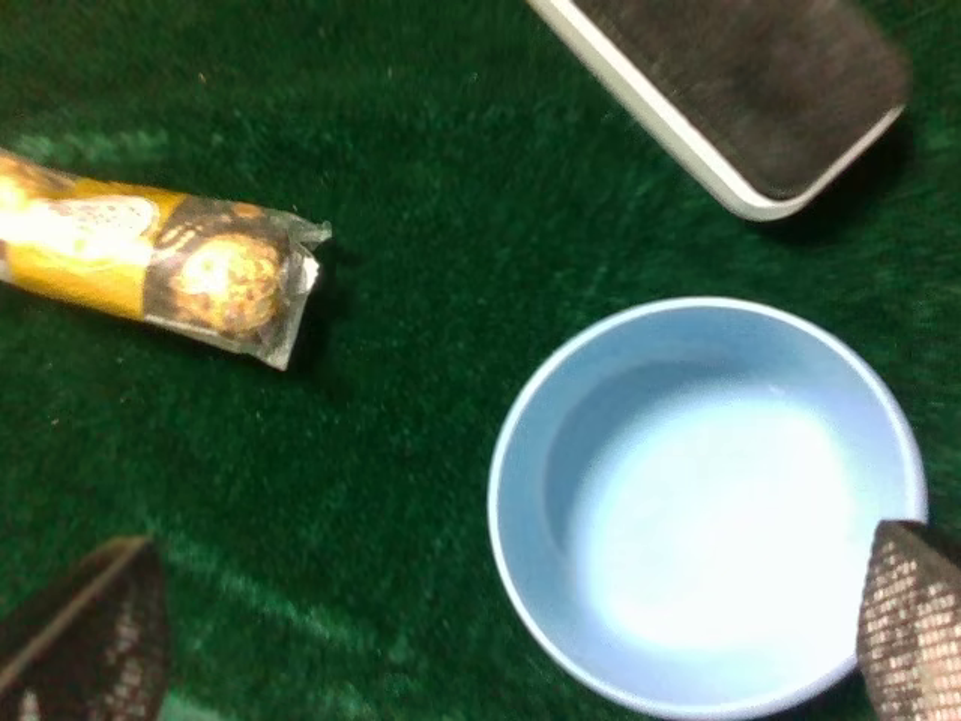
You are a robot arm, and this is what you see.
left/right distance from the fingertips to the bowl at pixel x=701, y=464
Lining my fingers up with the bowl at pixel x=701, y=464 takes a sideways move of 69 mm to the right.
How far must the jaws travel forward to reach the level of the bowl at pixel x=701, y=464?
Depth-wise, along the approach, the bowl at pixel x=701, y=464 lies in front of the fingers by 159 mm.
